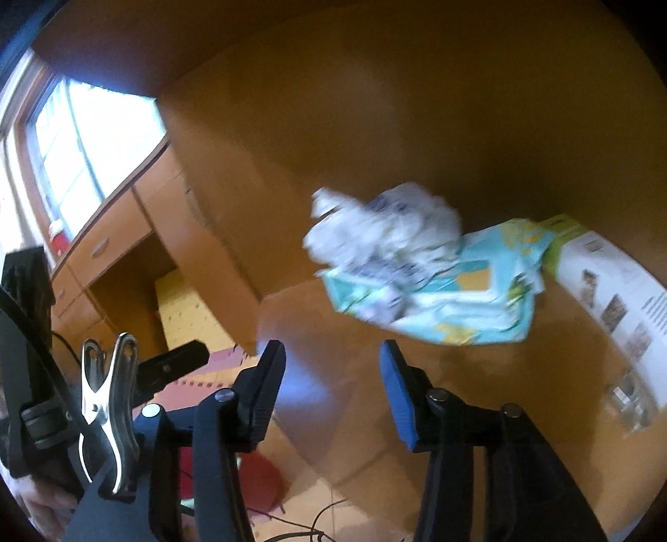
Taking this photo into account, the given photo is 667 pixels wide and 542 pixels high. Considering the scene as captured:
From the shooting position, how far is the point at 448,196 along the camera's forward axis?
0.933 feet

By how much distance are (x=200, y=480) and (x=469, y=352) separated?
18.7 centimetres

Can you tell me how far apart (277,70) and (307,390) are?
317mm

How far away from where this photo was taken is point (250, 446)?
0.065 m

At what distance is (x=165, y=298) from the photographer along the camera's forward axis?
1.134 m

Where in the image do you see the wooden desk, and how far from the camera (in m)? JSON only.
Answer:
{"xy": [374, 395], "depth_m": 0.174}

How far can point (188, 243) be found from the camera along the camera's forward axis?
2.113 feet

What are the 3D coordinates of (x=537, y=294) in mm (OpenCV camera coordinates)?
(178, 13, 172)

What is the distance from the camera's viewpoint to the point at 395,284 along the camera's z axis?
0.214 meters

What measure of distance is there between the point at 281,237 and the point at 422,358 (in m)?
0.212

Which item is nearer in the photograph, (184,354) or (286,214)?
(184,354)

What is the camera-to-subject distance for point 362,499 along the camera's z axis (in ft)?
0.372

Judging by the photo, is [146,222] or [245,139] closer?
[245,139]

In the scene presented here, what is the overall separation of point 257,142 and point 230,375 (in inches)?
35.84

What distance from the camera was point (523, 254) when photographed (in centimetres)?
16.9

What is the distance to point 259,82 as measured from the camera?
0.206 meters

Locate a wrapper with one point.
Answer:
(458, 299)

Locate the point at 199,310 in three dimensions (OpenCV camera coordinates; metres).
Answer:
(-0.629, 0.140, 1.088)

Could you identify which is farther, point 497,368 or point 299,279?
point 299,279
